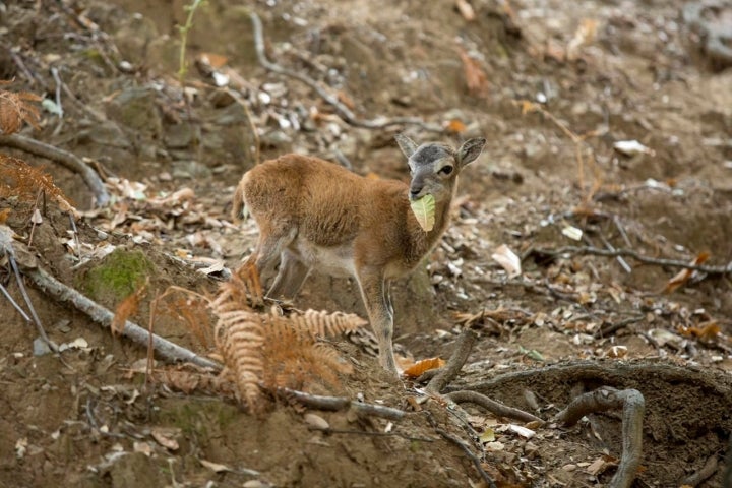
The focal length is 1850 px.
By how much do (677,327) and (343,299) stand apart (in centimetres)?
479

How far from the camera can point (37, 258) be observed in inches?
520

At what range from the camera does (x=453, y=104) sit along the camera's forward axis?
31297 millimetres

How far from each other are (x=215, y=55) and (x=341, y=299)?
757 centimetres

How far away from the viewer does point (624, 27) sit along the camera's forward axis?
4078 cm

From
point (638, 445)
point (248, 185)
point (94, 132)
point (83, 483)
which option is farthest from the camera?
point (94, 132)

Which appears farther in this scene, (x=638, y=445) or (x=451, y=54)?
(x=451, y=54)

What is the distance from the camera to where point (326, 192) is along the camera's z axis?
752 inches

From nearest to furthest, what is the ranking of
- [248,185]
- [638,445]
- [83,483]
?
1. [83,483]
2. [638,445]
3. [248,185]

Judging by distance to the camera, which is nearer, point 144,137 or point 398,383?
point 398,383

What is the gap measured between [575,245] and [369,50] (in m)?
6.64

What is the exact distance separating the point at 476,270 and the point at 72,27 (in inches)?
269

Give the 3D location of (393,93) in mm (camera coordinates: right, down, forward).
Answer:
(465, -2513, 30828)

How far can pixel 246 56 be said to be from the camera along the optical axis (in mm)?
28828

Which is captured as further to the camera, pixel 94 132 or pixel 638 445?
pixel 94 132

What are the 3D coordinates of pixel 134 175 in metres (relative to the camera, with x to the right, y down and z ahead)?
(-2.96, -0.88, 23.67)

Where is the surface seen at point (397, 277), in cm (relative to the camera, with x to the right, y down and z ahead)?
(33, 35, 1942)

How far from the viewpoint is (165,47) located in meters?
27.1

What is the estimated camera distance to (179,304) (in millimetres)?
12430

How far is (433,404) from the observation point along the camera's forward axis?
14.5 meters

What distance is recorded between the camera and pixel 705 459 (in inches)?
620

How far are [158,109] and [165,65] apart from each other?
181 centimetres

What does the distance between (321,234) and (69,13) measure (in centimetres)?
872
